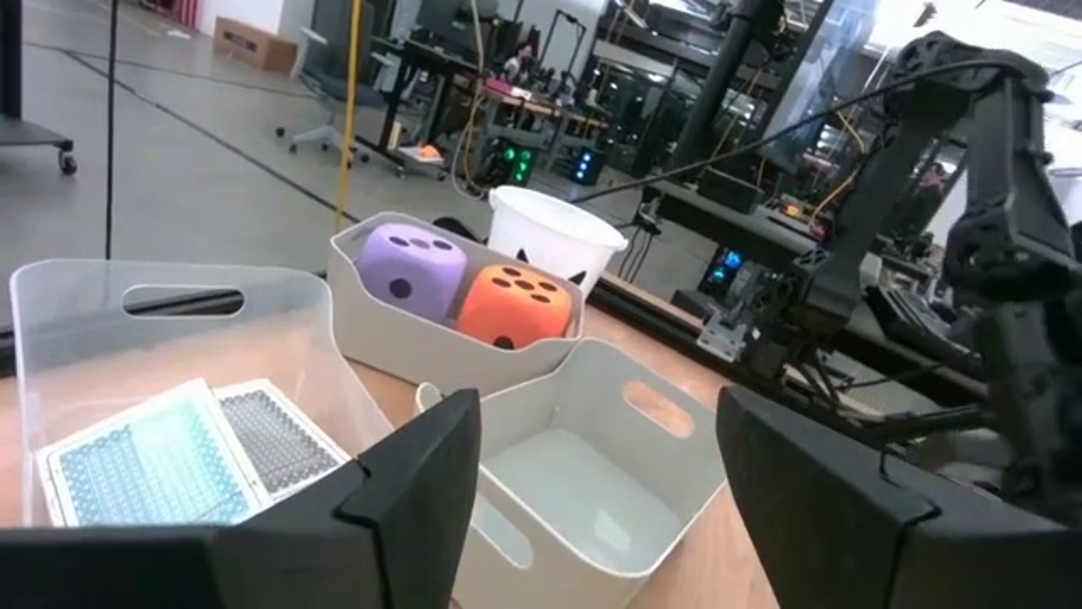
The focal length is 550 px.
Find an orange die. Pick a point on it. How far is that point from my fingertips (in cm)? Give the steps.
Where the fingertips would meet: at (596, 405), depth ≈ 11.0 cm
Orange die: at (514, 305), depth ≈ 41.6 cm
Ahead = object depth - fingertip depth = 41.6 - 11.0 = 30.6 cm
Right of the fingertips ≈ -3.4 cm
Down from the fingertips ≈ -2.2 cm
Straight-line distance = √(ahead² + right² + down²) = √(30.6² + (-3.4)² + (-2.2)²) = 30.9 cm
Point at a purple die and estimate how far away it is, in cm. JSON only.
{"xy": [415, 268], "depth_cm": 41.3}
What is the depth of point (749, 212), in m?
1.066
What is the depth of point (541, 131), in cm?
512.7
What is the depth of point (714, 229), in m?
1.042
